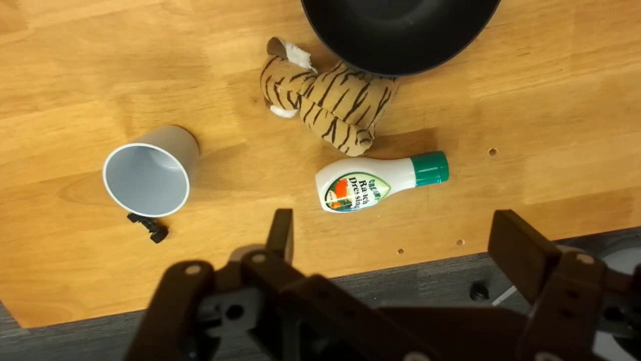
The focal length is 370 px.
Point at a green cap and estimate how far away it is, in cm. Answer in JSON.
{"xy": [430, 168], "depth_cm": 40.2}
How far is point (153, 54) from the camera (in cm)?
37.8
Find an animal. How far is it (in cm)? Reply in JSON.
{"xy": [345, 100], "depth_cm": 32.5}
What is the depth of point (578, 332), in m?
0.077
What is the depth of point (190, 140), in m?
0.400
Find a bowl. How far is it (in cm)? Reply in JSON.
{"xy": [401, 35], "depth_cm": 36.2}
